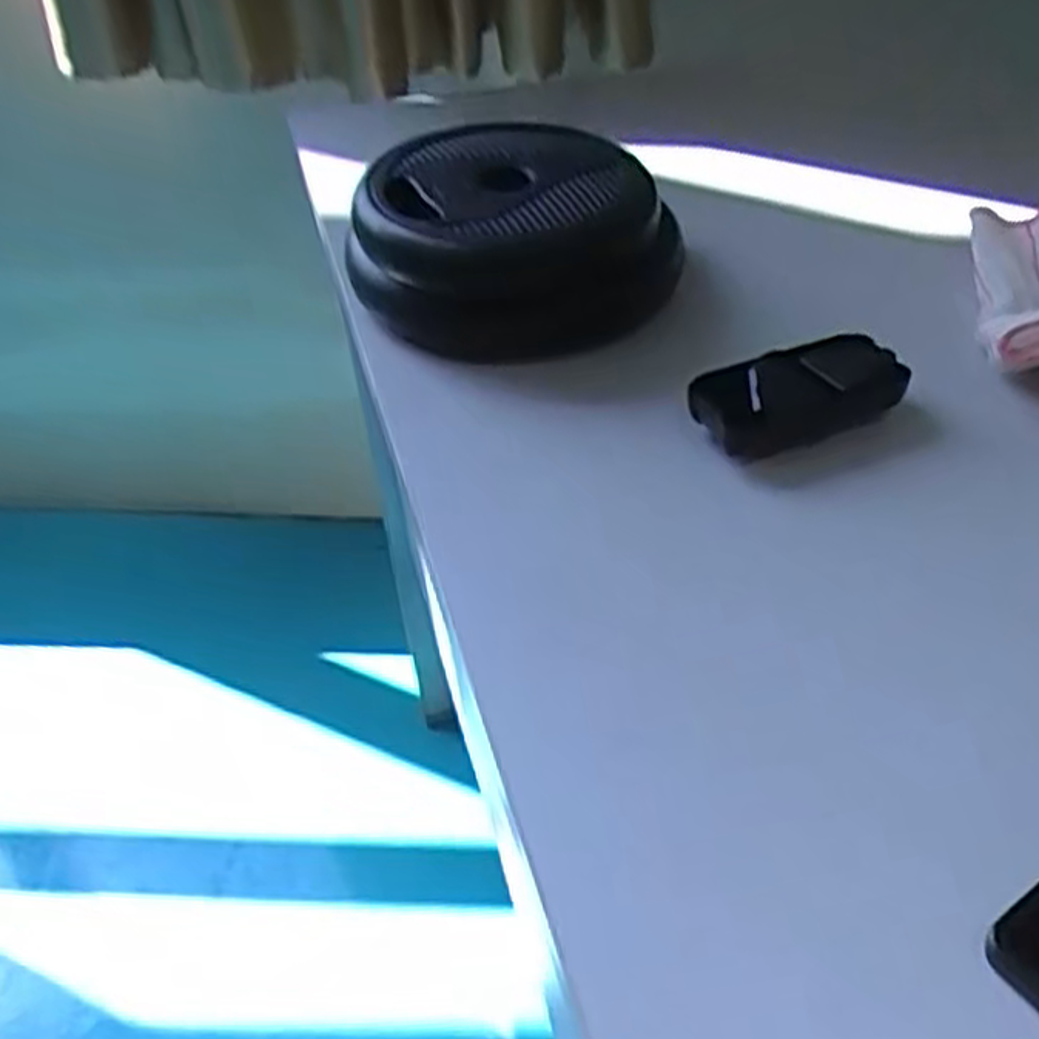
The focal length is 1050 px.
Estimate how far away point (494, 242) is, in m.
0.557
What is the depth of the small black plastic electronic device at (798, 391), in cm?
53.9
